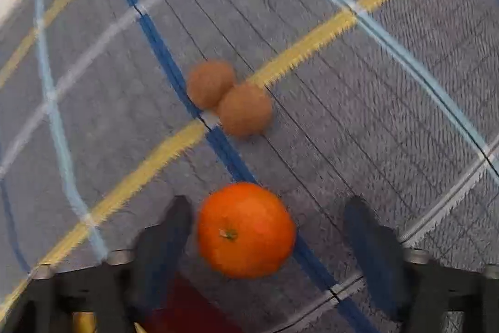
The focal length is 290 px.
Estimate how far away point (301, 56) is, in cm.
14.7
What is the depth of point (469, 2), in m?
0.14
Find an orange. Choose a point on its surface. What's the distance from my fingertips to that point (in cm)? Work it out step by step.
Where the fingertips would meet: at (268, 201), depth ~ 13.1 cm
Orange: at (244, 230), depth ~ 10.0 cm
Forward = object depth - fingertip depth = 10.0 - 13.1 = -3.1 cm
Right of the fingertips ~ -0.9 cm
Down from the fingertips ~ 0.3 cm
Total distance = sqrt(forward**2 + right**2 + down**2) = sqrt((-3.1)**2 + (-0.9)**2 + 0.3**2) = 3.2 cm
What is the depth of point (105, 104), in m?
0.17
